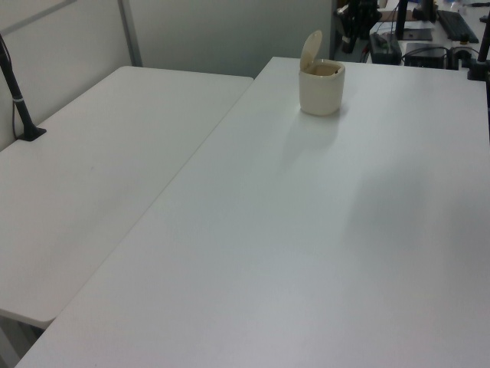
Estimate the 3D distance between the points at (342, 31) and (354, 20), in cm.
3.3
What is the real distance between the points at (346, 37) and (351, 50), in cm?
3.5
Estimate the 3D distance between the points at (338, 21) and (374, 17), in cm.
9.5
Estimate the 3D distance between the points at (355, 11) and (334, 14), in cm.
4.6
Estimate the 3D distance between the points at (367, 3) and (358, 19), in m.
0.04
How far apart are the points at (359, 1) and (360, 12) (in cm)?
2.2
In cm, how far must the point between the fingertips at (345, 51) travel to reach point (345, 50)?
1.3
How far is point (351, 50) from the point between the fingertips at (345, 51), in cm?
1.4
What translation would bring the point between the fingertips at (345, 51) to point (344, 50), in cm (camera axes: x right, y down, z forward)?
-0.5, 0.1, -1.5
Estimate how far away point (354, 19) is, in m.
1.02
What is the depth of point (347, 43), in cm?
106.1
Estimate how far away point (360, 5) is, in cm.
100.5
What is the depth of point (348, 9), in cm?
100.0
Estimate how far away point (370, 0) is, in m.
0.98
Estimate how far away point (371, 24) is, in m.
1.06
